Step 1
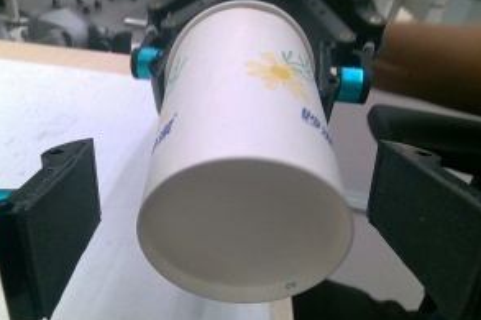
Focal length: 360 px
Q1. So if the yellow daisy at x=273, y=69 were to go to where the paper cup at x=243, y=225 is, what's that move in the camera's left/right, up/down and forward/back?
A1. left 1.1 centimeters / down 4.4 centimeters / back 1.7 centimeters

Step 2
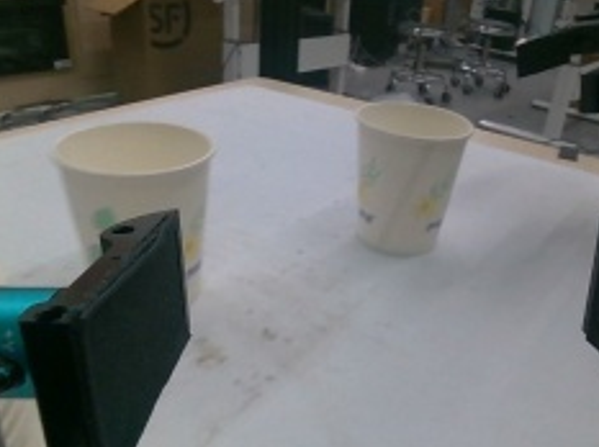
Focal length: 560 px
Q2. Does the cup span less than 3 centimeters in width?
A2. no

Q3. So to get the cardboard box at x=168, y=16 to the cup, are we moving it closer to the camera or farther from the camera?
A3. closer

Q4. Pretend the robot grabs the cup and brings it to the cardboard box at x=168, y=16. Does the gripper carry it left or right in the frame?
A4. left

